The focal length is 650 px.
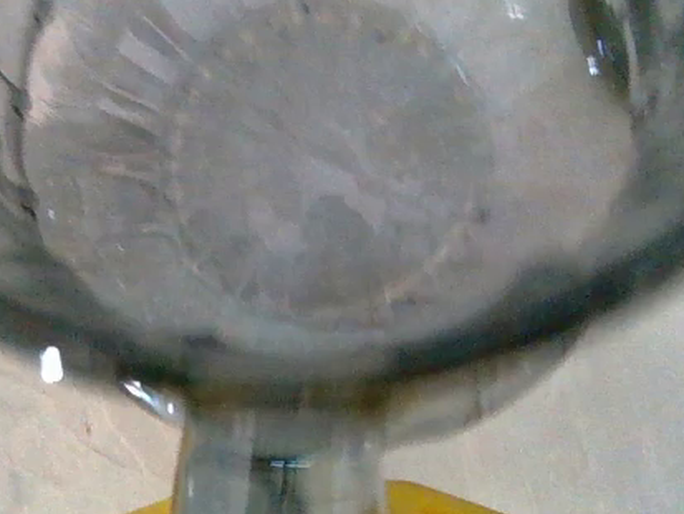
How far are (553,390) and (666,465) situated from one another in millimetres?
25

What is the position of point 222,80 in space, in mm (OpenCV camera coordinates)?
(-25, -36, 133)

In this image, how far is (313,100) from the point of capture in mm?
132

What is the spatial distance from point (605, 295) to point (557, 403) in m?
0.02

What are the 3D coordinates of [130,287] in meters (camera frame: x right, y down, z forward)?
(-0.043, 0.006, 0.130)

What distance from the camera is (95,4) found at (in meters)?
0.14

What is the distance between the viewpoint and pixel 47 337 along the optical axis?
4.99 inches

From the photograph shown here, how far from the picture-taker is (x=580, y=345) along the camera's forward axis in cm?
12.7

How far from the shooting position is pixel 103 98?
0.434ft

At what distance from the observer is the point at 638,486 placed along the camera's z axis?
12.4 centimetres

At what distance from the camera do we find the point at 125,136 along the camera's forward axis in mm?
132

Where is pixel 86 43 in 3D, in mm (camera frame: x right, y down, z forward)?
(-54, -45, 134)

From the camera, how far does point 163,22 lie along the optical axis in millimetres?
134

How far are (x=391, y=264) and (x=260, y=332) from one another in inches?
1.14

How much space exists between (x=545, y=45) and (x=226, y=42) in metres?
0.07

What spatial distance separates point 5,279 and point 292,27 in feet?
0.26

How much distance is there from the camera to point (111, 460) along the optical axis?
12.4cm

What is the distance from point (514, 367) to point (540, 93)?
0.178 feet
